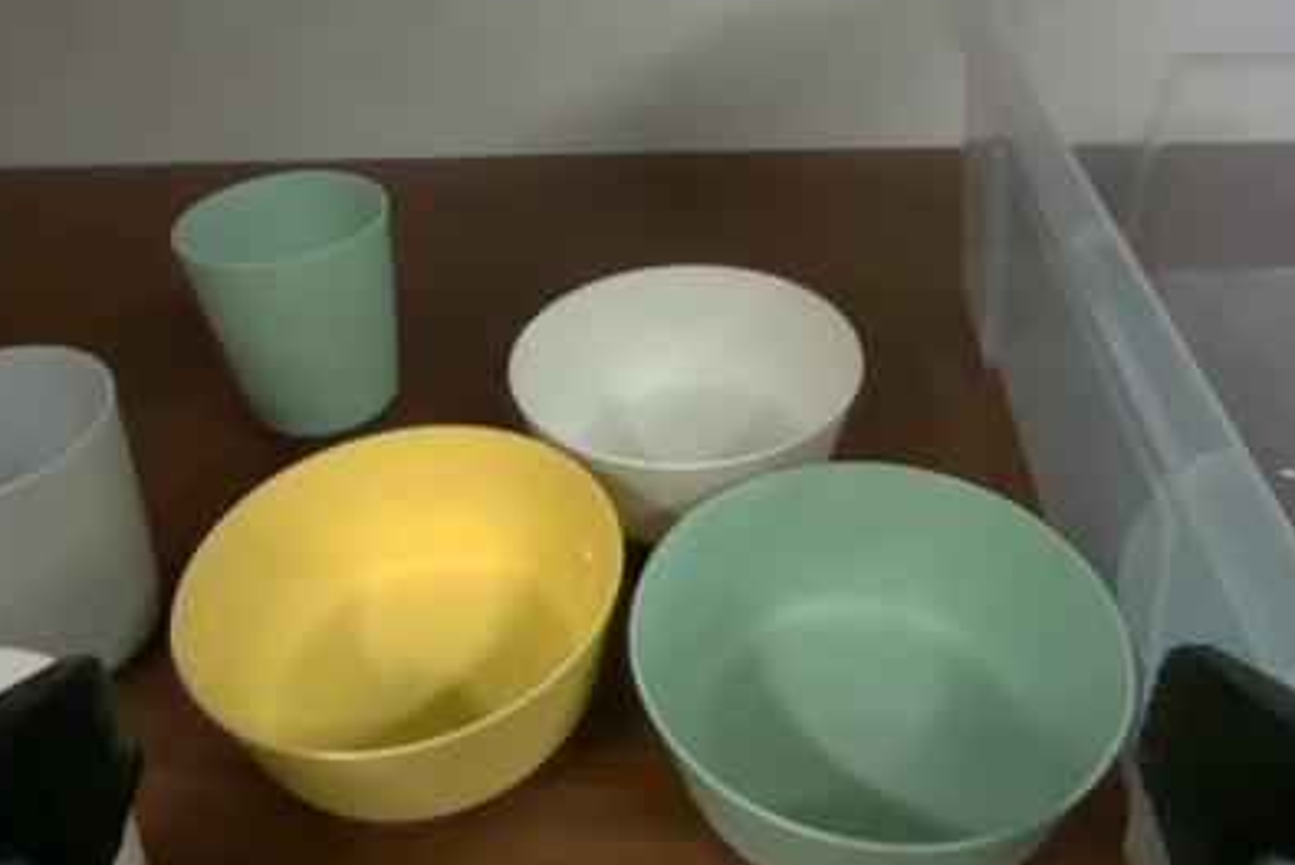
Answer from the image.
The yellow bowl is approximately 10.5 cm in width.
The actual distance between the container near <882, 659> and the yellow bowl near <399, 580> is close to 14.2 cm.
The image puts the yellow bowl at a depth of 31.4 cm.
